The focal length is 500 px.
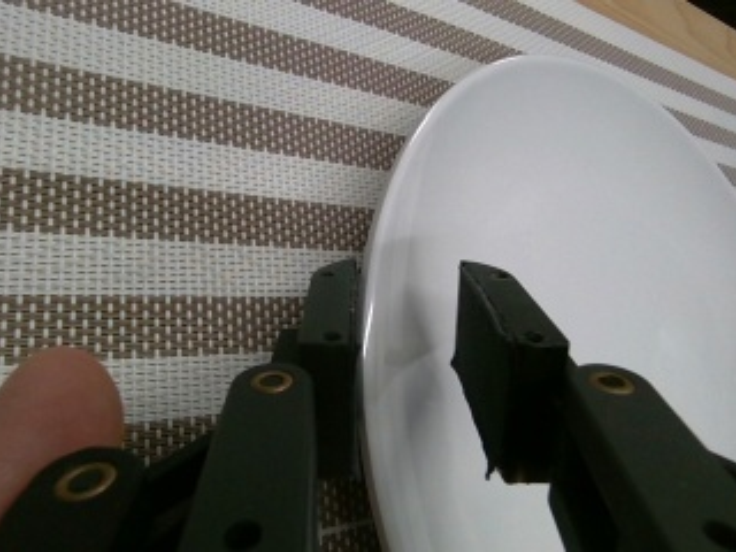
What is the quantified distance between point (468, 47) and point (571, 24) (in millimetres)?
70

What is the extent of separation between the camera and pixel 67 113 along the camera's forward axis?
9.4cm

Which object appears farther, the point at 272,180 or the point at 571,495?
the point at 272,180

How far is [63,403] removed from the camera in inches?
2.40

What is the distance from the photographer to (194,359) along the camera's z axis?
0.312 feet

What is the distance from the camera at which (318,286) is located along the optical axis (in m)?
0.087

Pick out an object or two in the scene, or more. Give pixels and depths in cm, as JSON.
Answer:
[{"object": "plate", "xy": [594, 256], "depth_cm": 16.6}]

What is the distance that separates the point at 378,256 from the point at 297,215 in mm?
34

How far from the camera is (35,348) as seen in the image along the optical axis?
8.3 cm

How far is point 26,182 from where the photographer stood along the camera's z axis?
8.8 centimetres

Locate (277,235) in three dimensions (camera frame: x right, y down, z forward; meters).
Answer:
(-0.020, -0.009, 0.111)

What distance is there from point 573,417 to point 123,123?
0.317ft

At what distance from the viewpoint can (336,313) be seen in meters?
0.078

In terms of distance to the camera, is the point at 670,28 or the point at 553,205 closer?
the point at 553,205

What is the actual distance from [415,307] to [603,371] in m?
0.041

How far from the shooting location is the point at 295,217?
0.374 ft

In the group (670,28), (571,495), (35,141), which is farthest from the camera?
(670,28)

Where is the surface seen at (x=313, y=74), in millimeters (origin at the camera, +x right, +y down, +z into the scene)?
(-14, -51, 127)
